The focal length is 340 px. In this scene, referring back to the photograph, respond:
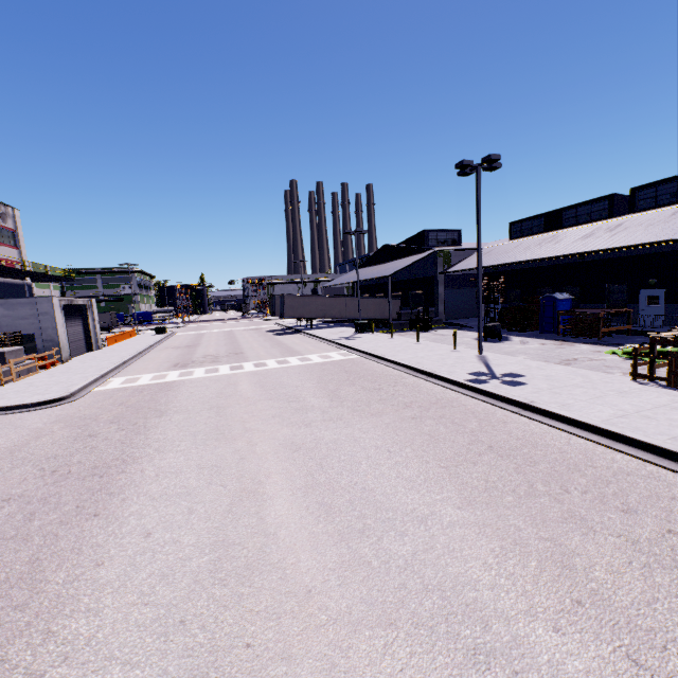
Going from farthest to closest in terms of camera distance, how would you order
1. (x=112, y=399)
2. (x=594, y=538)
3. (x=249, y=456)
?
(x=112, y=399) → (x=249, y=456) → (x=594, y=538)

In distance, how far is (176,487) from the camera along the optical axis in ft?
24.0

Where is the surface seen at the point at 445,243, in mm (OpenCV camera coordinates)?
(12543, -11295, 39938)

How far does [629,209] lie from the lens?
1060 inches

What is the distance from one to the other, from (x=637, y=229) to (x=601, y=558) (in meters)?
24.4

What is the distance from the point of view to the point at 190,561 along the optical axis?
5168 mm

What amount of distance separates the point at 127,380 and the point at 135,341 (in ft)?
75.5

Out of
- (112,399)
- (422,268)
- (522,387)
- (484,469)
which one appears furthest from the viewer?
(422,268)

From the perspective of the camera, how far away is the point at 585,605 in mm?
4078

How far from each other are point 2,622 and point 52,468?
17.0 feet

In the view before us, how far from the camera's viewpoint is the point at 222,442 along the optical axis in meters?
9.57

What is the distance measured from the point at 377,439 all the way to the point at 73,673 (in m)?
6.78

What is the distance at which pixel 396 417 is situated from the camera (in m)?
10.6

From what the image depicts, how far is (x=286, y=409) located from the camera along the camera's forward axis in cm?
1209

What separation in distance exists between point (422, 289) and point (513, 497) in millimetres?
35000

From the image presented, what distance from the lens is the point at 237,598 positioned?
4.48 meters

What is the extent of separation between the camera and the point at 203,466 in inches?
323

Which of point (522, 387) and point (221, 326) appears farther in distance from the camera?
point (221, 326)

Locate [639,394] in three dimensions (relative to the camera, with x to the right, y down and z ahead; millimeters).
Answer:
(9330, 1728, 10531)

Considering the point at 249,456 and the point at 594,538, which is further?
the point at 249,456

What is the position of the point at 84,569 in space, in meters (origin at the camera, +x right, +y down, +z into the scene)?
(-3.88, 3.50, 5.16)

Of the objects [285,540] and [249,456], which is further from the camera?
[249,456]

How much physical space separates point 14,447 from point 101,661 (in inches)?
375
